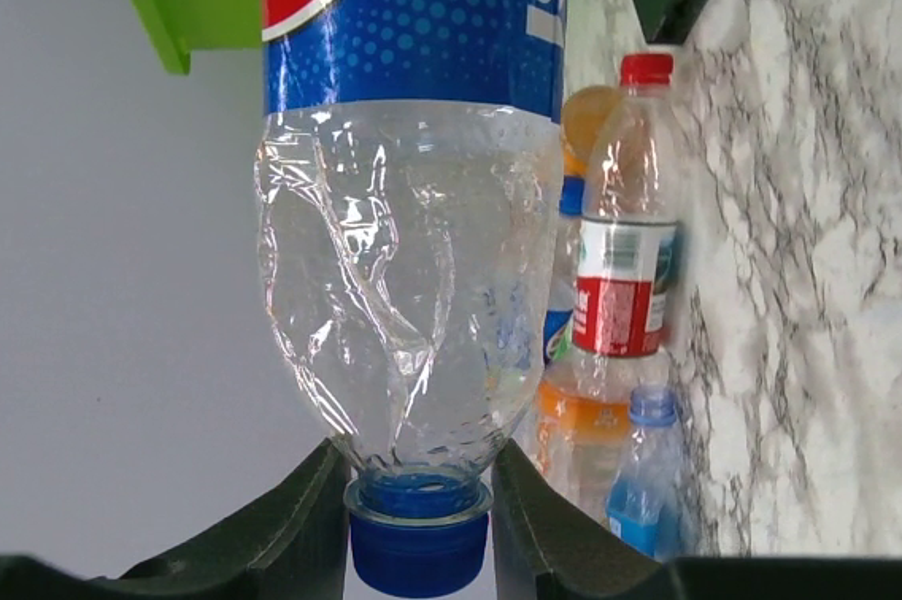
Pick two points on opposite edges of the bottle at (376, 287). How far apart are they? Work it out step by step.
True size ≈ 5.2 cm
Edge pixels: (265, 286), (547, 291)
Apparent size = sqrt((547 - 265)^2 + (291 - 286)^2) = 282 px
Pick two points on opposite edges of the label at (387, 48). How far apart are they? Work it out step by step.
True size ≈ 5.0 cm
Edge pixels: (265, 45), (560, 53)
Apparent size = sqrt((560 - 265)^2 + (53 - 45)^2) = 295 px
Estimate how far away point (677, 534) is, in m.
0.449
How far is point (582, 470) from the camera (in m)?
0.488
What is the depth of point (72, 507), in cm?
66.2
